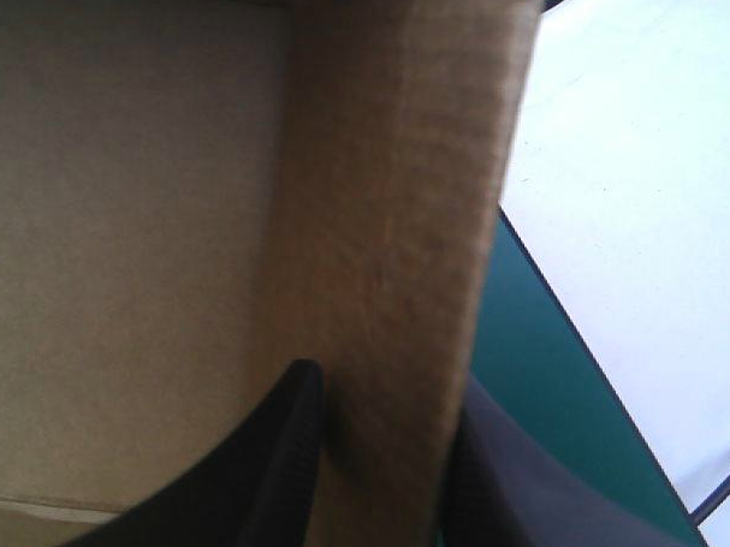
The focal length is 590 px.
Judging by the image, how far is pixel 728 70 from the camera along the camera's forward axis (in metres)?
0.27

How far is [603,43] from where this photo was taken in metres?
0.27

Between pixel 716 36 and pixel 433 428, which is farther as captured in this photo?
pixel 716 36

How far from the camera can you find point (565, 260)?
0.913ft

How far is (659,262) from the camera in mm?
283

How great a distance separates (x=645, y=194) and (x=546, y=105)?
0.06 metres

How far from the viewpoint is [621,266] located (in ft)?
0.92

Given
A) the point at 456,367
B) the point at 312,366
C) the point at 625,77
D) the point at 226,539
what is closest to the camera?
the point at 226,539

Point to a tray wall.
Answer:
(397,203)

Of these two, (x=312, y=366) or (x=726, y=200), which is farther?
(x=726, y=200)

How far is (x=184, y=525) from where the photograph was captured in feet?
0.22

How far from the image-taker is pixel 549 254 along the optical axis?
0.28m

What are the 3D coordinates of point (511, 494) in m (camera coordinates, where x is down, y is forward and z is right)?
(0.027, 0.075, 0.018)

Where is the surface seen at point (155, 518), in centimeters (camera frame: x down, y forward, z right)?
(2.7, 6.8, -2.3)

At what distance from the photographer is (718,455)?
296 mm

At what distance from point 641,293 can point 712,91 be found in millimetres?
100

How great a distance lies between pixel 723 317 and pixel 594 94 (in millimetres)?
125

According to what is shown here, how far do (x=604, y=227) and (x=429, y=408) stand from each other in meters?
0.21
